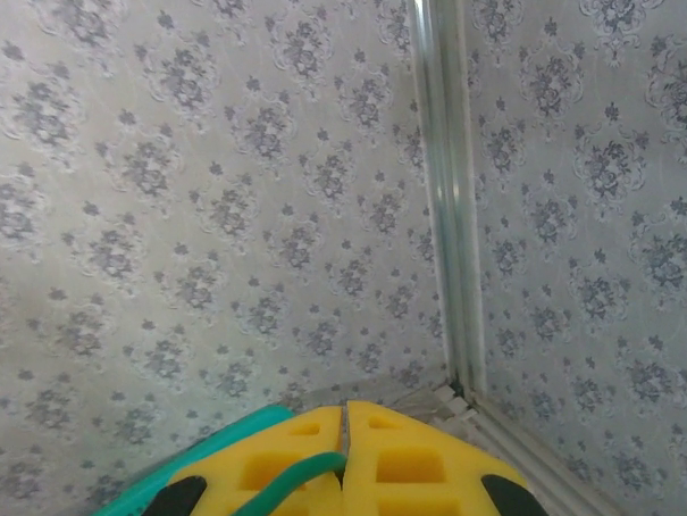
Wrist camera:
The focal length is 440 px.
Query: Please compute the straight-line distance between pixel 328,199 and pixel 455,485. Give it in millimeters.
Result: Approximately 442 mm.
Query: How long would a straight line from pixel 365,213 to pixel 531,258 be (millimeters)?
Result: Approximately 191 mm.
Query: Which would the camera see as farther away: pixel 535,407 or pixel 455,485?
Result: Pixel 535,407.
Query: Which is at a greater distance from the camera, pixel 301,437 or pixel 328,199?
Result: Pixel 328,199.
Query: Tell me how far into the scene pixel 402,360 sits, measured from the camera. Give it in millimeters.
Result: Approximately 632 mm.
